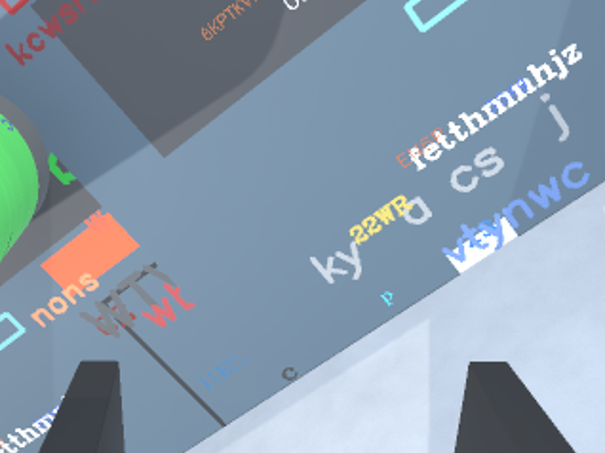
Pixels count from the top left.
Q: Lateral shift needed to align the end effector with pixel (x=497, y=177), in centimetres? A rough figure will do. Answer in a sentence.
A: In the left-right direction, pixel (x=497, y=177) is displaced from the claw by 9 centimetres right.
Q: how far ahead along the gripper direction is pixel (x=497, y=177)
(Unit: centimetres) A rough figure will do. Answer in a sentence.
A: Measured along the approach axis, the fingertips are short of pixel (x=497, y=177) by 15 centimetres.
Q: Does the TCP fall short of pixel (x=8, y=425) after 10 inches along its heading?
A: no
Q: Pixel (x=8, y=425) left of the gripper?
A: yes
